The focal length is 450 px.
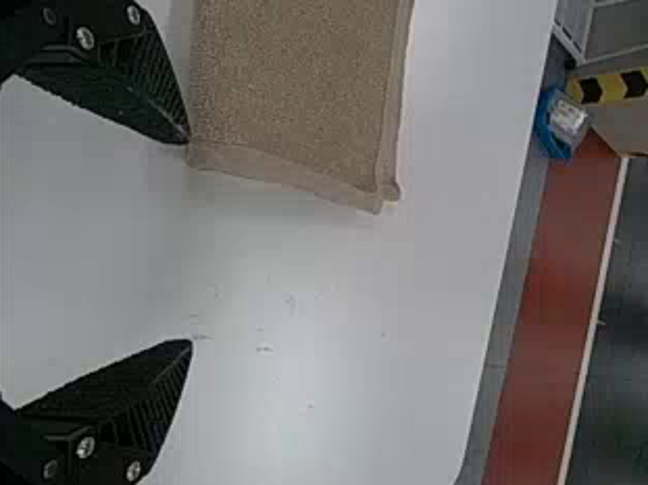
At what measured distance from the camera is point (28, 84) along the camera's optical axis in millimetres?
224

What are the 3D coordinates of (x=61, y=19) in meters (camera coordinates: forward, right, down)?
(0.125, -0.069, -0.059)

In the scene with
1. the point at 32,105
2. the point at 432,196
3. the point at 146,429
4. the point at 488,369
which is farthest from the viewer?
the point at 488,369

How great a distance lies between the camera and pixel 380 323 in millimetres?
373

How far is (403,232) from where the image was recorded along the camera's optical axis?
37.9cm

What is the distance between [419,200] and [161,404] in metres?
0.279

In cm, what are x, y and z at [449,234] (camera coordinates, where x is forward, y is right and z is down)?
(41.5, 11.7, -0.8)

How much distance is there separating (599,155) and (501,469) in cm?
173.5

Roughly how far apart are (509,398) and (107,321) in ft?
7.059

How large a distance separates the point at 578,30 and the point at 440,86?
2060 mm

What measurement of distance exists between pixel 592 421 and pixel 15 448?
3.272 meters

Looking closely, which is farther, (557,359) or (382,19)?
(557,359)

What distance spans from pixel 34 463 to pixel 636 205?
11.283ft

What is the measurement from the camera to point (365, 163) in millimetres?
333

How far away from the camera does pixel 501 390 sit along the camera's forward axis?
1.991 m

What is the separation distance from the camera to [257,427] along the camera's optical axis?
31.4 centimetres

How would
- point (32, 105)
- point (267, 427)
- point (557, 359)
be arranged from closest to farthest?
point (32, 105)
point (267, 427)
point (557, 359)

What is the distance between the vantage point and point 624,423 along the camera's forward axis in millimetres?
3020

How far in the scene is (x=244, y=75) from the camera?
0.891 feet

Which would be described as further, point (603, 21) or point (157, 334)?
point (603, 21)

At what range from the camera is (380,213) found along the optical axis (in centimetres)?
36.1

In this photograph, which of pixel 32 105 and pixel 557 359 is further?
pixel 557 359

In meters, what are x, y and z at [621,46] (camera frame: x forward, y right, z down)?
(1.888, 1.328, -0.875)
